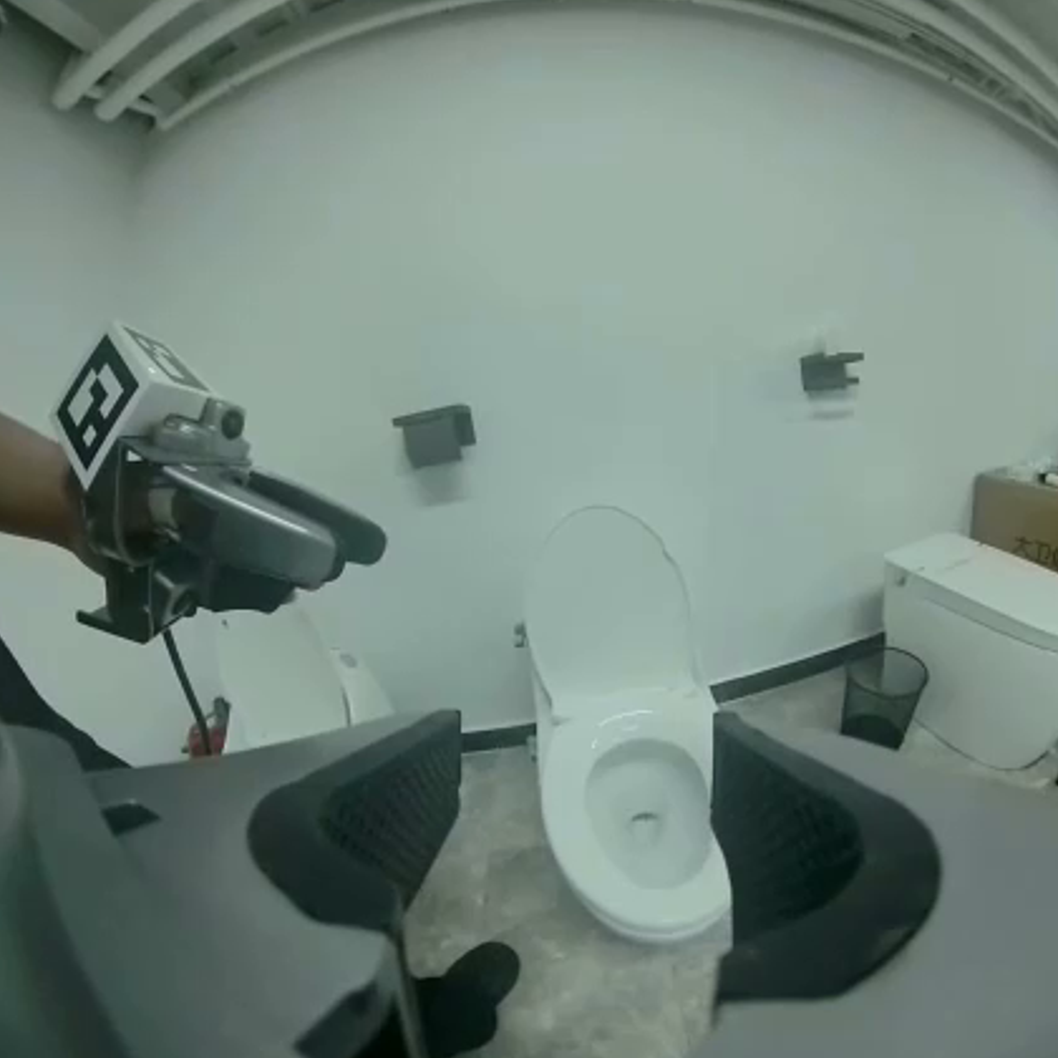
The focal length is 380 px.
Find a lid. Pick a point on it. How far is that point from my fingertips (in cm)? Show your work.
Where the fingertips would meet: pixel (561, 707), depth: about 10.7 cm
Lid: pixel (608, 600), depth: about 79.6 cm
Forward = object depth - fingertip depth = 79.6 - 10.7 = 68.9 cm
Right of the fingertips: about 5.7 cm
Down from the fingertips: about 10.2 cm
Straight-line distance = sqrt(forward^2 + right^2 + down^2) = sqrt(68.9^2 + 5.7^2 + 10.2^2) = 69.9 cm
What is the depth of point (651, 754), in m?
0.71
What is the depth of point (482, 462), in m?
1.00
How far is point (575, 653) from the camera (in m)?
0.80
